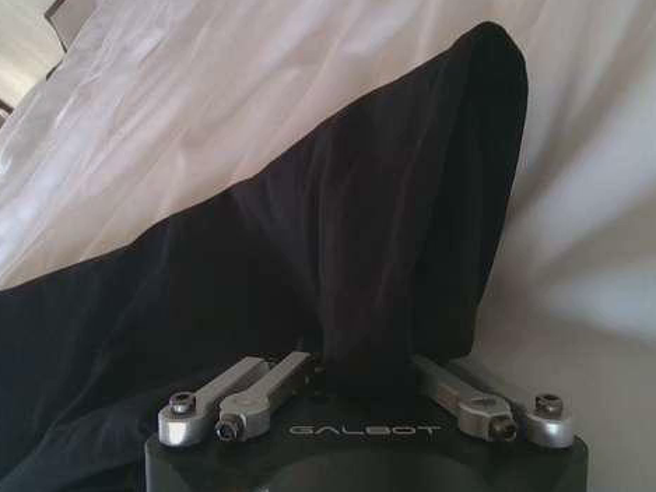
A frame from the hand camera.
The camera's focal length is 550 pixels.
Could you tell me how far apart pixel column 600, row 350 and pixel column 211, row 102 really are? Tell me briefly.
Approximately 34 centimetres.
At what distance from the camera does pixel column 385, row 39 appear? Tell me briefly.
32 centimetres or so.
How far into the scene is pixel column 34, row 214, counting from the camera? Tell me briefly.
Approximately 59 centimetres.
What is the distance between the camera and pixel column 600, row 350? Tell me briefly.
Roughly 15 centimetres.
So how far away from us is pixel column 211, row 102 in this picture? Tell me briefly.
About 41 centimetres.
